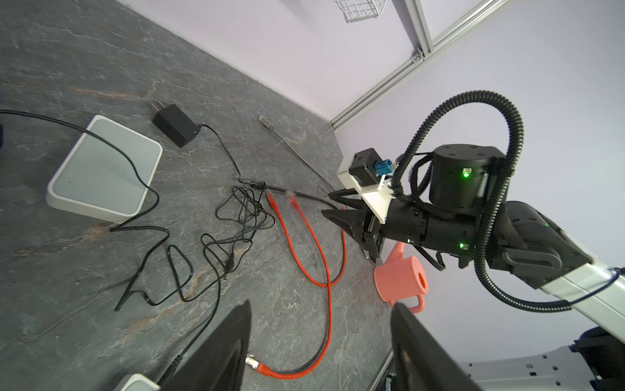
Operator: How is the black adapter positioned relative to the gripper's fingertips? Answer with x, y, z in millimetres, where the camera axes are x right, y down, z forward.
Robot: (-206, -146, 221)
